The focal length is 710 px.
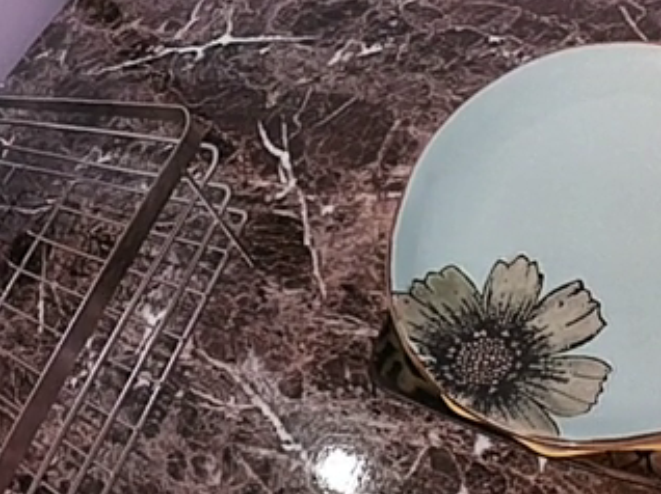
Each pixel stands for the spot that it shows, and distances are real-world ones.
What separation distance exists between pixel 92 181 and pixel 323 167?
227mm

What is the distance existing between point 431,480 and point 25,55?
2.385 feet

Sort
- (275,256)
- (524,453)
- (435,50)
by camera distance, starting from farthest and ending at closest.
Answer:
1. (435,50)
2. (275,256)
3. (524,453)

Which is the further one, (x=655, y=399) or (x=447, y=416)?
(x=447, y=416)

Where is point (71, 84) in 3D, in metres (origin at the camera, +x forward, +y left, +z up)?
(0.699, 0.272, 0.168)

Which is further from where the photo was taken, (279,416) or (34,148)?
(34,148)

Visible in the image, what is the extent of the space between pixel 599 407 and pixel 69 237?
0.441 metres

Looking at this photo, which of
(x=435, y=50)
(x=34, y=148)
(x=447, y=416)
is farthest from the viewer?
(x=34, y=148)

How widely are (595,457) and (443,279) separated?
0.348 feet

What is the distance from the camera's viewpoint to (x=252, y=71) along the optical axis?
0.561 m

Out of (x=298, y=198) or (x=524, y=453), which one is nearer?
(x=524, y=453)

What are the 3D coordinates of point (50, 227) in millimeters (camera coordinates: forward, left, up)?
(577, 238, 15)

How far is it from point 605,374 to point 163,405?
0.881ft

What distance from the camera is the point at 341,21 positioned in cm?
54.5

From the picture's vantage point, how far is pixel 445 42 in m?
0.481

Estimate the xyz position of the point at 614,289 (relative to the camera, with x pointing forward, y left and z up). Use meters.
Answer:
(0.277, -0.117, -0.018)

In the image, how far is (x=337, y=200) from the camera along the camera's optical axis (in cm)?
44.7

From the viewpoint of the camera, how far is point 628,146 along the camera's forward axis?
0.302m

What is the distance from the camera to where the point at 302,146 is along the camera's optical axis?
488 millimetres

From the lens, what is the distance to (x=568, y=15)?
44.3 centimetres

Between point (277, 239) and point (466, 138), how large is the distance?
0.157 metres

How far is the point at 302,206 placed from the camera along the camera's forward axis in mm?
458

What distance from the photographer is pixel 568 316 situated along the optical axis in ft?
0.927
